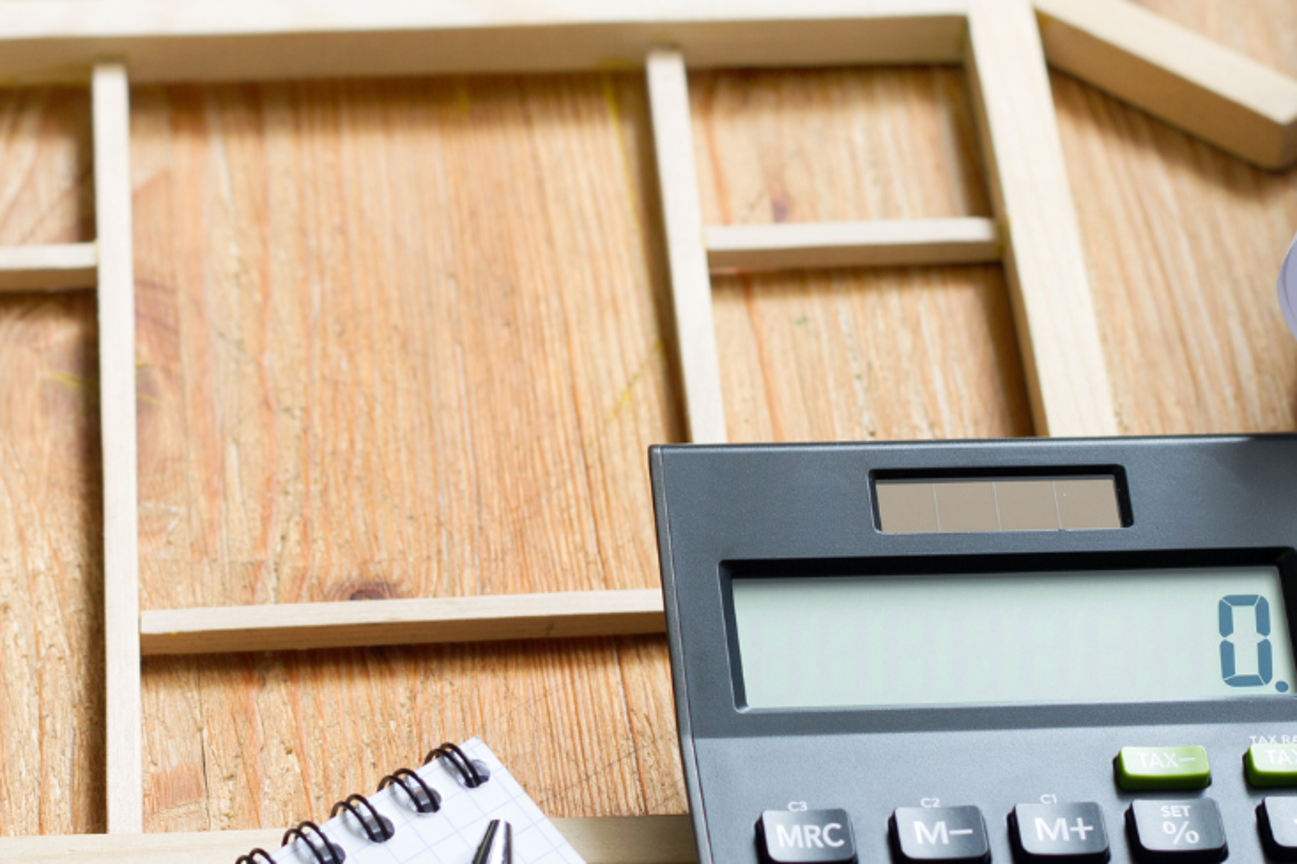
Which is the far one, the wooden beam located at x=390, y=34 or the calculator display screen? The wooden beam.
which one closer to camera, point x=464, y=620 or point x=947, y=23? Point x=464, y=620.
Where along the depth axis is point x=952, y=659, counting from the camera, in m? Around 0.375 m.
